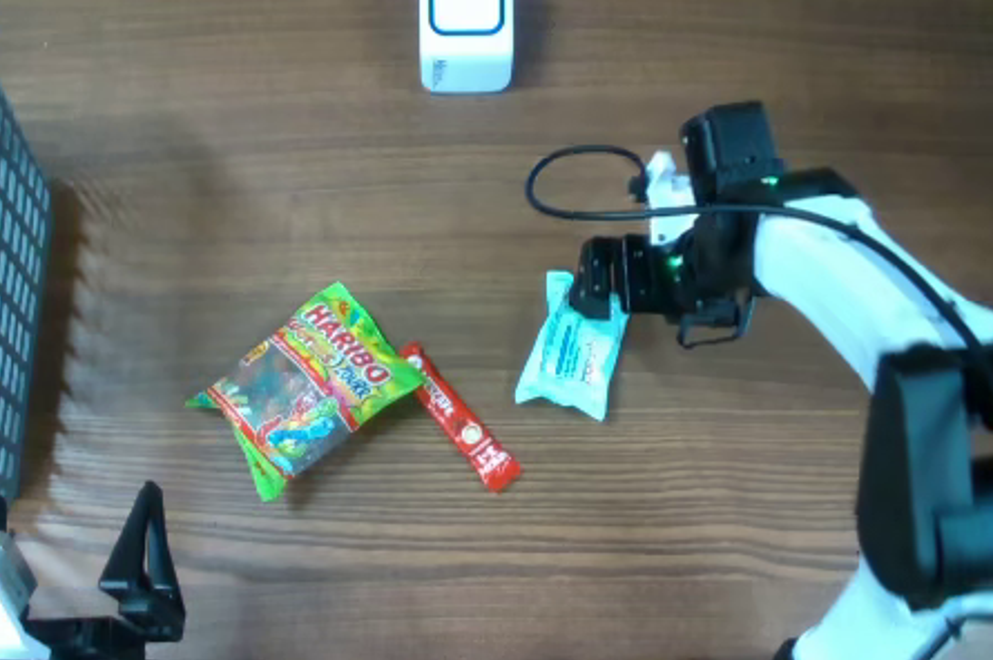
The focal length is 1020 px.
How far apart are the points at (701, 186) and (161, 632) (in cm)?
48.3
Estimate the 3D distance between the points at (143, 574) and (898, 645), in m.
0.41
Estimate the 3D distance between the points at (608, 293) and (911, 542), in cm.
38.4
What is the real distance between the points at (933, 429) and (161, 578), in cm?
41.4
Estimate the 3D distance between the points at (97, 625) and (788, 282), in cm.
44.2
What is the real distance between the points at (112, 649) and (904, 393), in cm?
41.5
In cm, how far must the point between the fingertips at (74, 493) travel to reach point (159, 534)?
6.2
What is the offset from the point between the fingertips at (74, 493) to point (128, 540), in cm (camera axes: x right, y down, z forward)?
4.7, 1.8, -5.2
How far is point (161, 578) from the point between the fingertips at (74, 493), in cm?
7.7
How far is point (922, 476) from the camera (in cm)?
46.5
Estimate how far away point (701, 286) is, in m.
0.78
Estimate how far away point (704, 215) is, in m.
0.70
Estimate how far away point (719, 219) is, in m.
0.67
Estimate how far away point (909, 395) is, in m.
0.46
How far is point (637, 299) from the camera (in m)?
0.81
